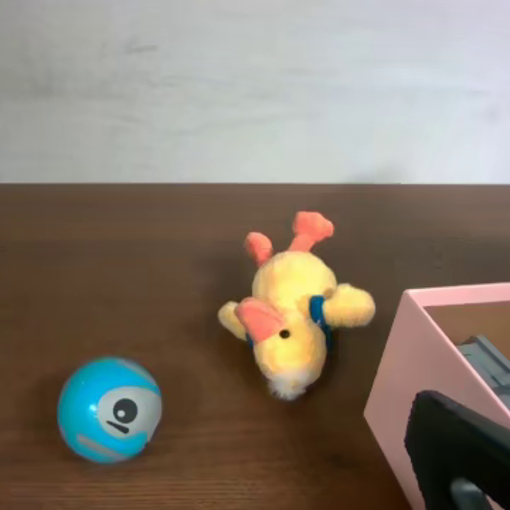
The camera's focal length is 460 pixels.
Would cropping away the right half of the photo leave the blue ball in it?
yes
Which way should the blue ball slide to reach the farther side edge of the photo, right or left?
right
If this photo were flipped upside down, would the blue ball appear above the yellow plush duck?
yes
